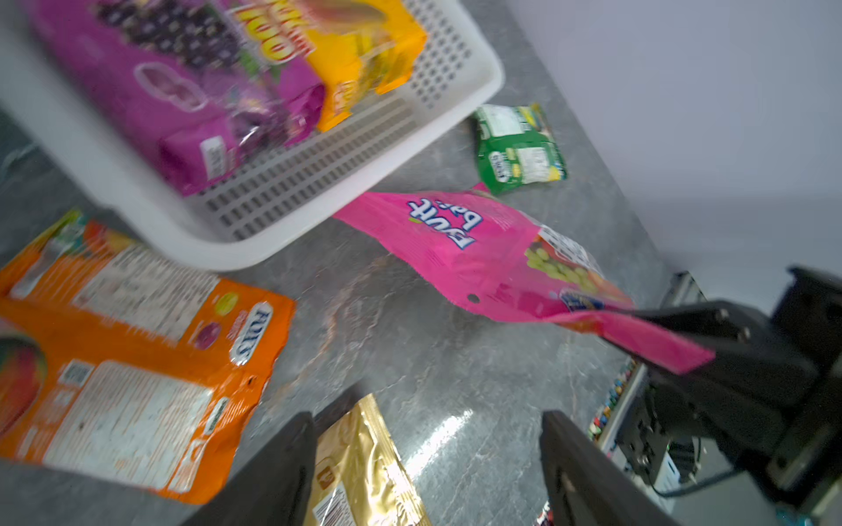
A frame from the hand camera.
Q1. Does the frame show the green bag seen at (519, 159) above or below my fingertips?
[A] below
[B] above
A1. [B] above

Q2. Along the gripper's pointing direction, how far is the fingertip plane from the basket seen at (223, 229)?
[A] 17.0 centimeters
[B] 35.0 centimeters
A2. [A] 17.0 centimeters

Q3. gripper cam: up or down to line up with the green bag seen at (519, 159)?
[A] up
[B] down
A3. [A] up

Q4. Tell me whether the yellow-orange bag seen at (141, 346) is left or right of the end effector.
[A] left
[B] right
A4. [A] left

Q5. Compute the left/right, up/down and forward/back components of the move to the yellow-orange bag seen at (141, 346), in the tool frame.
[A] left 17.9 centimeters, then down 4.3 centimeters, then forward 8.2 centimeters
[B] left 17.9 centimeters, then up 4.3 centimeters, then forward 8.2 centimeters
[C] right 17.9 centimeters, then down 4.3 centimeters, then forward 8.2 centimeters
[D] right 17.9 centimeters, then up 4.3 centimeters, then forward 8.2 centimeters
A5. [A] left 17.9 centimeters, then down 4.3 centimeters, then forward 8.2 centimeters

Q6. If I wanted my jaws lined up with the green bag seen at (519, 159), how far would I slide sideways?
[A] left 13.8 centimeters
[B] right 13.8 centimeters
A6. [B] right 13.8 centimeters

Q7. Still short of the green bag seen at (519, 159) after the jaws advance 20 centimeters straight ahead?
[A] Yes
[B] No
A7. [A] Yes

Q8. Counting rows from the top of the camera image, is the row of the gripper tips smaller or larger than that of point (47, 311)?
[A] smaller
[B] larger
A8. [B] larger

